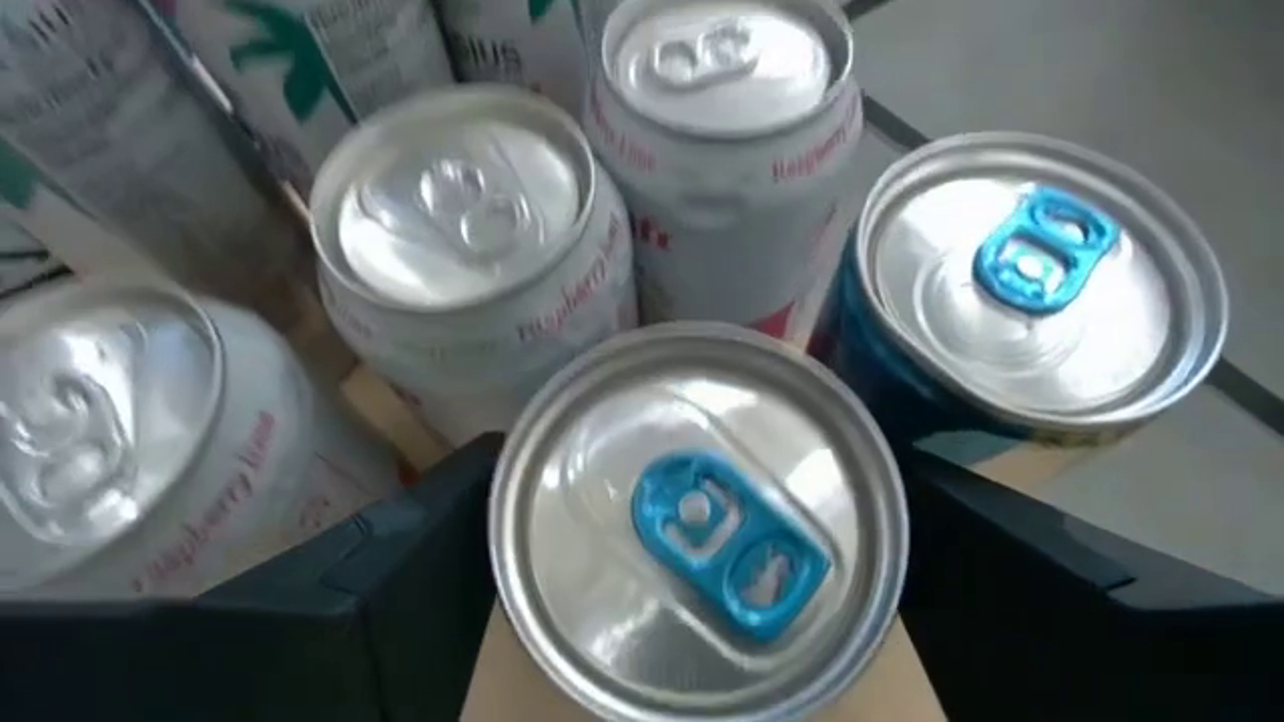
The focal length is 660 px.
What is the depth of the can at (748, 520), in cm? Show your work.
Actual size ≈ 5.1 cm
Edges: (490, 524), (905, 519)
Apparent size = sqrt((905 - 490)^2 + (524 - 519)^2) = 415 px
Depth = focal length * actual size / apparent size = 660 * 5.1 / 415 = 8.1 cm
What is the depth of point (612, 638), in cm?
7.6
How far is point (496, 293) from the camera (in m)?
0.12
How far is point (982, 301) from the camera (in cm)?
10.6
